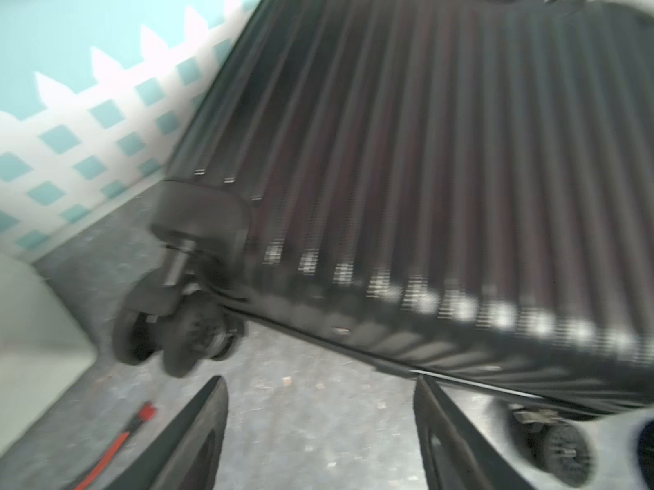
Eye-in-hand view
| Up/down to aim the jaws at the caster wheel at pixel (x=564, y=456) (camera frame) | down |
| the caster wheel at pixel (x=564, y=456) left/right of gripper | right |
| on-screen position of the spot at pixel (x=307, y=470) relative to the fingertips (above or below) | below |
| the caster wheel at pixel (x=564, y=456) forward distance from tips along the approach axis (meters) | 0.082 |
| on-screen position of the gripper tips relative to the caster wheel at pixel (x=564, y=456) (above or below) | above |
